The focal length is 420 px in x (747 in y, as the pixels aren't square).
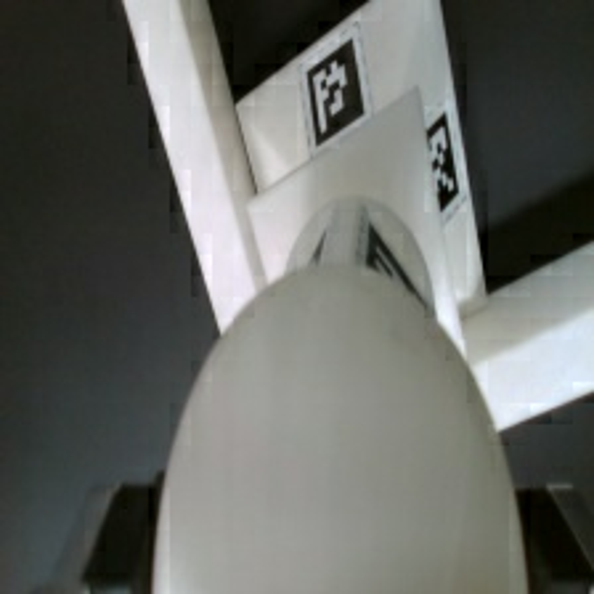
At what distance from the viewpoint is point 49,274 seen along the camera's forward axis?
22.2cm

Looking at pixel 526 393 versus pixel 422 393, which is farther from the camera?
pixel 526 393

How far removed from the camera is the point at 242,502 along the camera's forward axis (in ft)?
0.205

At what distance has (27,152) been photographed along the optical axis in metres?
0.207

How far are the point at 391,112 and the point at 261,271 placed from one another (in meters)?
0.070

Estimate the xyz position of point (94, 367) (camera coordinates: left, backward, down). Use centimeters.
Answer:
(11.4, -23.2, 2.3)

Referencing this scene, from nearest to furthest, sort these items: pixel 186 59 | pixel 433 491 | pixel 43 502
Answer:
pixel 433 491
pixel 186 59
pixel 43 502

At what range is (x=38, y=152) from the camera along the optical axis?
0.678 ft

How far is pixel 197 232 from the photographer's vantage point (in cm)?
17.1

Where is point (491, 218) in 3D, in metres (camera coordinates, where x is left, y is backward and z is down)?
(-0.084, -0.185, -0.018)

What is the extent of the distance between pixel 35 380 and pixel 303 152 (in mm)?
177

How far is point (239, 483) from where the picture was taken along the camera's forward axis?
2.49 inches

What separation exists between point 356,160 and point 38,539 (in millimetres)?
261

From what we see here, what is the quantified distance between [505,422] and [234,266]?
0.118 meters

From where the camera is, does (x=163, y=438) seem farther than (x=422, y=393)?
Yes

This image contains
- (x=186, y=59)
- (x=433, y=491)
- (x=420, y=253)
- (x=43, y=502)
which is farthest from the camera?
(x=43, y=502)

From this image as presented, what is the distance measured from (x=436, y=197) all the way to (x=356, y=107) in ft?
0.160

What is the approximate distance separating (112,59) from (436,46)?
0.462ft

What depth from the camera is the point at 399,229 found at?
0.375 ft

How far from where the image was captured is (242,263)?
0.564 ft

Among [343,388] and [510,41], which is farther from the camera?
[510,41]

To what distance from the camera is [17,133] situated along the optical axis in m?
0.206

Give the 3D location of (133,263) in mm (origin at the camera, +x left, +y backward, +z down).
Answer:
(85, -214, -8)
